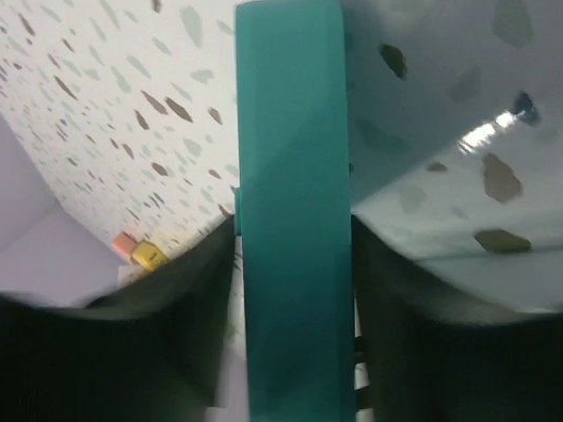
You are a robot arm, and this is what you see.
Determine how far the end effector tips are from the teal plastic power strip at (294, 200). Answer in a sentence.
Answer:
The teal plastic power strip at (294, 200) lies roughly 35 mm from the fingertips.
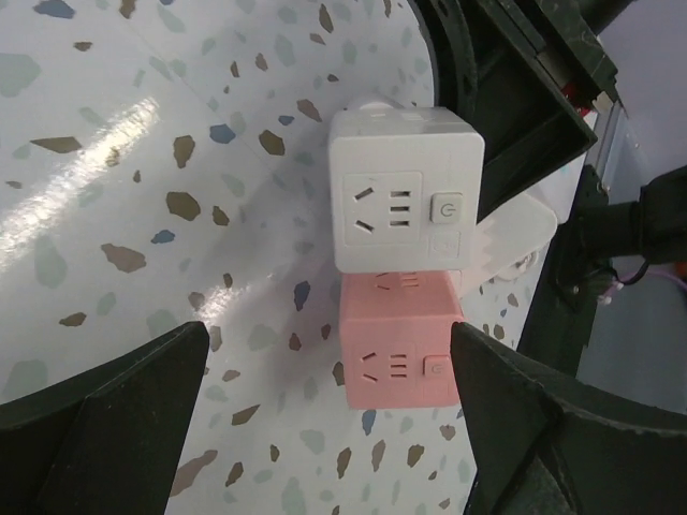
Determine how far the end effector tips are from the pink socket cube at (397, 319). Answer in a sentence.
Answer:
The pink socket cube at (397, 319) lies roughly 56 mm from the fingertips.
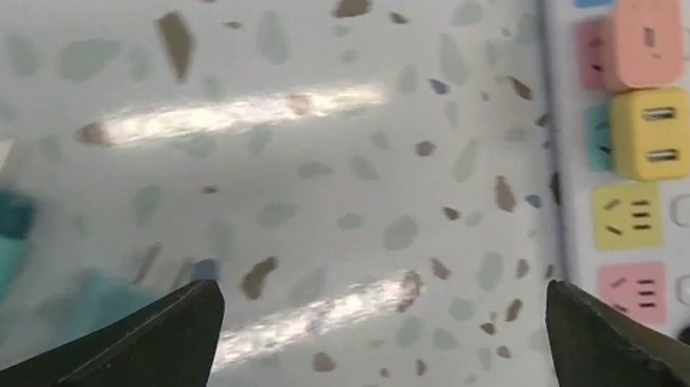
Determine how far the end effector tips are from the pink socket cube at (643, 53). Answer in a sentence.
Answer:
The pink socket cube at (643, 53) lies roughly 165 mm from the fingertips.
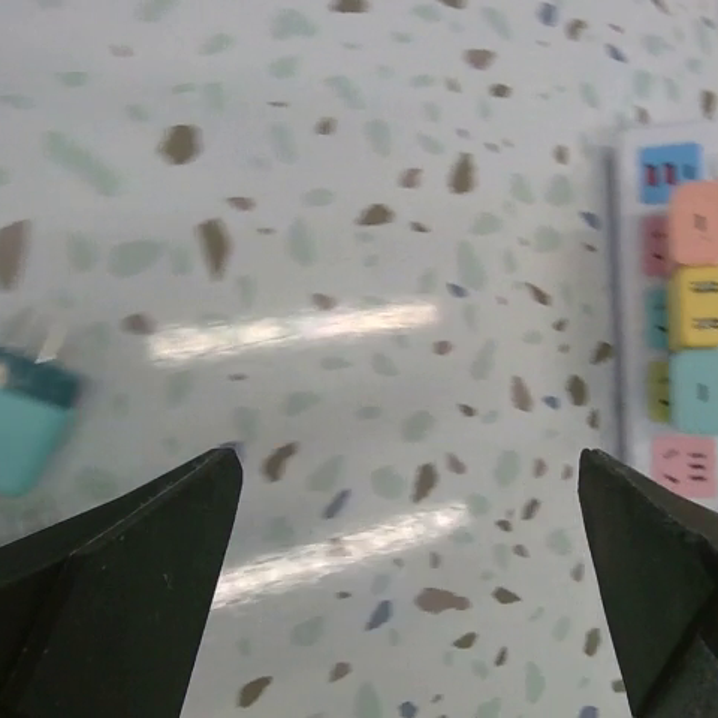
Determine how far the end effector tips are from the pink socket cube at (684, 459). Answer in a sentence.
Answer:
The pink socket cube at (684, 459) lies roughly 226 mm from the fingertips.
